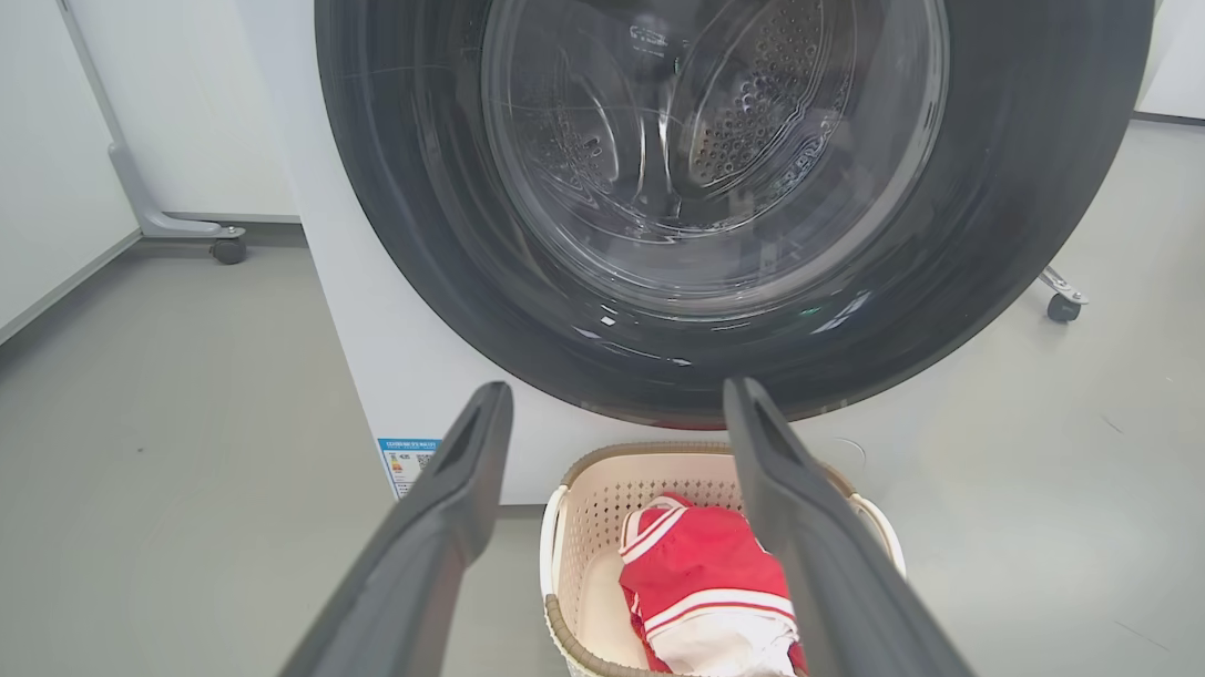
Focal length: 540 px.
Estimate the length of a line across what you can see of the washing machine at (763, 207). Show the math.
Actual size ≈ 49.9 cm
Opposite edges: (299, 207), (1086, 207)
Apparent size = 1086 − 299 = 787 px
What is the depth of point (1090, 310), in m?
1.013
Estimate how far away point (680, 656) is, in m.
0.408
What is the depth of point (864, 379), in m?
0.389
